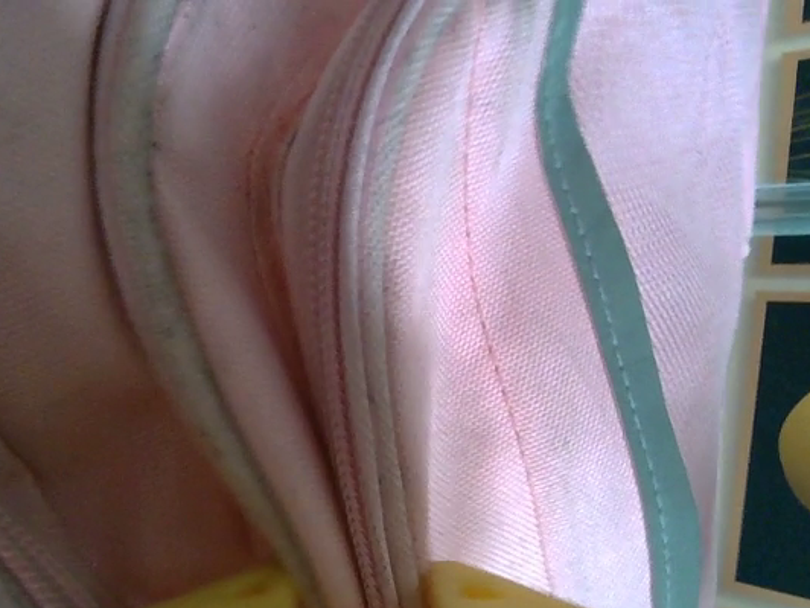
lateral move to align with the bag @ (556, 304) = right 3.7 centimetres
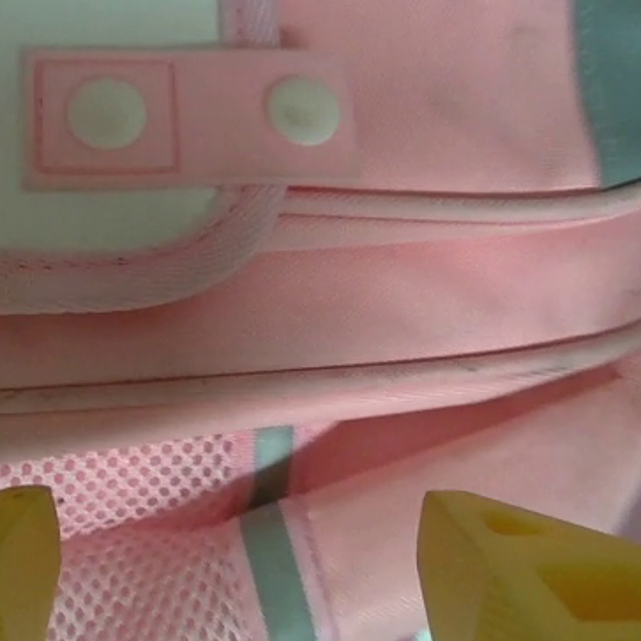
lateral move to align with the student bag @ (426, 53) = right 3.6 centimetres
